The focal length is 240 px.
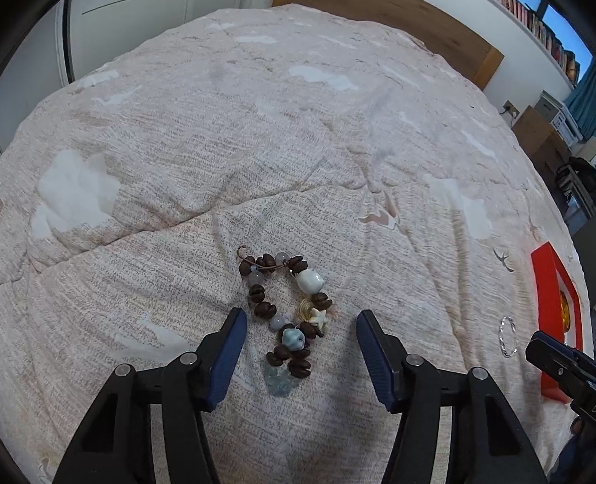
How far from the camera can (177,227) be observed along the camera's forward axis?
0.379 feet

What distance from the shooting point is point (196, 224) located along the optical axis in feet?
0.391

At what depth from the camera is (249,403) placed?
0.090 m

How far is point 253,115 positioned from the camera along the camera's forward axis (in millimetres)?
174

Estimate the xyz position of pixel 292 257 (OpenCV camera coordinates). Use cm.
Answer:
(-0.3, 0.8, 12.3)

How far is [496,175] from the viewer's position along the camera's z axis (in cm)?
30.3

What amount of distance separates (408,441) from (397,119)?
316 millimetres

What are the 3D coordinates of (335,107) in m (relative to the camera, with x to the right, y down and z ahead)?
(0.040, -0.148, 0.224)

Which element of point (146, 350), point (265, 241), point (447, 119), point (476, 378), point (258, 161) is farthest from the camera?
point (447, 119)

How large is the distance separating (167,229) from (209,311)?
0.051 meters

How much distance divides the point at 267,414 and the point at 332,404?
1.33 inches

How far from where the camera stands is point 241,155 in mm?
145

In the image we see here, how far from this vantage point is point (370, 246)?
0.140 meters

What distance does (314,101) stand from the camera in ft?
0.730

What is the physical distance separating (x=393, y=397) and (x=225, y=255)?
0.323 ft

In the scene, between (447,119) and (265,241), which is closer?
(265,241)

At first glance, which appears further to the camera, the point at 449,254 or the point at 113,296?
the point at 449,254

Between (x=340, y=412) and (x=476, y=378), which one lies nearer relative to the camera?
(x=476, y=378)

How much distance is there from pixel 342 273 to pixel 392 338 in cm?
4.8

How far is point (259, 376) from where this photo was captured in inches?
3.81

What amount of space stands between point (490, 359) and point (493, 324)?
1.21 inches

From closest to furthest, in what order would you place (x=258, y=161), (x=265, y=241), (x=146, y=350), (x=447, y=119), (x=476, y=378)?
(x=476, y=378) < (x=146, y=350) < (x=265, y=241) < (x=258, y=161) < (x=447, y=119)

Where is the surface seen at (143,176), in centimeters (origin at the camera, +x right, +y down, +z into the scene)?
(-9.8, -4.3, 12.2)
